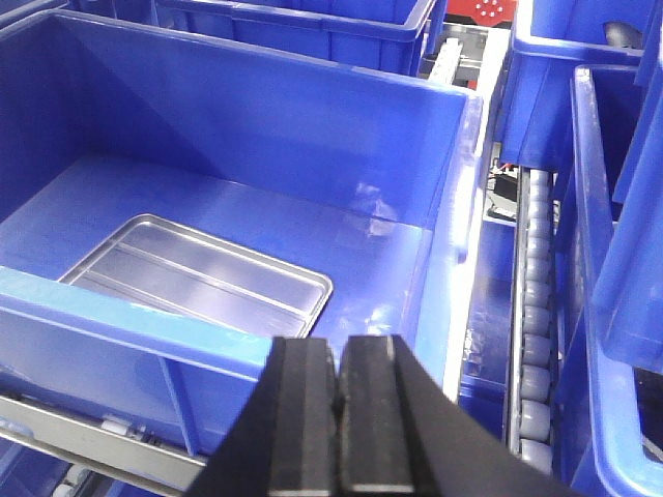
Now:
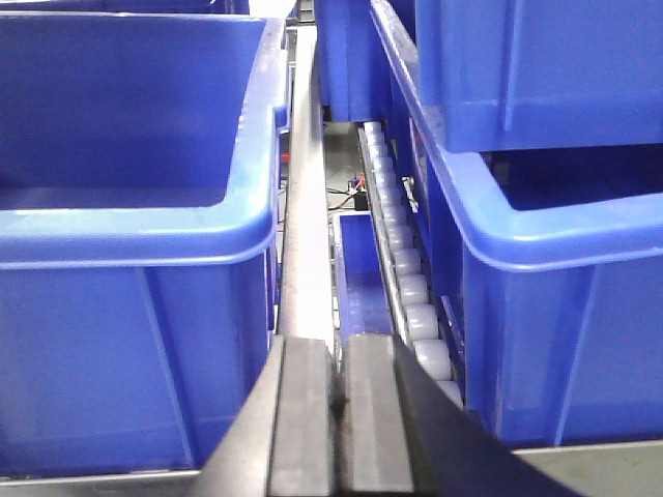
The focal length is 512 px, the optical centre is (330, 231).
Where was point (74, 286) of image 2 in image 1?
hidden
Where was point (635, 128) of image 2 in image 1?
out of view
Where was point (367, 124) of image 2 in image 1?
[534, 171]
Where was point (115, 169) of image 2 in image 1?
[299, 182]
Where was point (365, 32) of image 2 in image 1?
[561, 91]
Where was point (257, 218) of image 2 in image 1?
hidden
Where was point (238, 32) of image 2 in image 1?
[438, 102]
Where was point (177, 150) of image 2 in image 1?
[354, 181]
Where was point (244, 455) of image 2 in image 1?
on the gripper
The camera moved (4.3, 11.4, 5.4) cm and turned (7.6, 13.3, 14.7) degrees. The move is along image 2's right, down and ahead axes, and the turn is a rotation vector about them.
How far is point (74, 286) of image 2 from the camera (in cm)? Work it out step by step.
Same point in image 1: hidden, so can't triangulate
Depth ≈ 20.6 cm
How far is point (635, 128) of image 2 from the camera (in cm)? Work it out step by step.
Same point in image 1: out of view, so can't triangulate
Depth ≈ 24.9 cm
